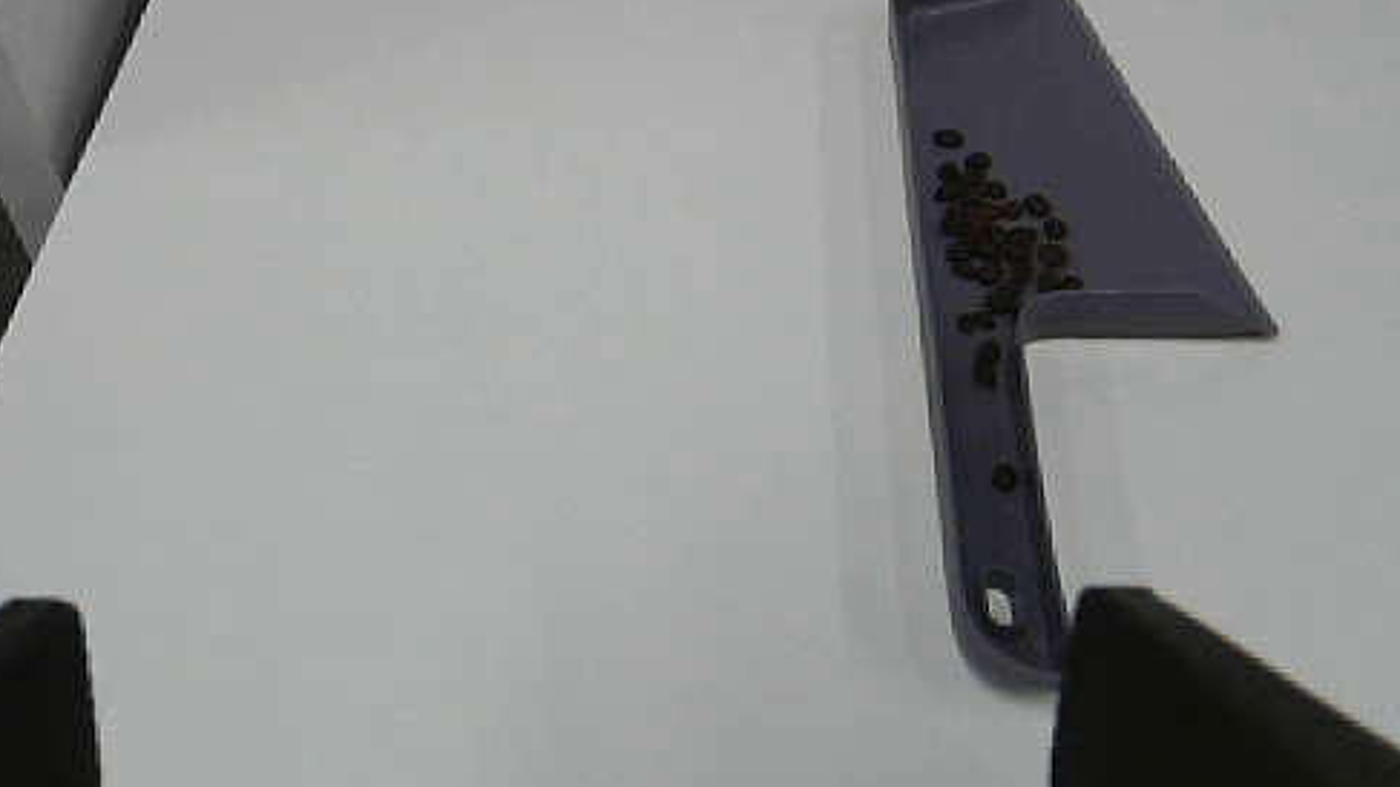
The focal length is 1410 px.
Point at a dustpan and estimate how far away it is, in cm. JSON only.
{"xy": [1093, 168], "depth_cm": 55.9}
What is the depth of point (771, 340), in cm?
50.6
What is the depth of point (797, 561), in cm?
44.0
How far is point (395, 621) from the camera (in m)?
0.438
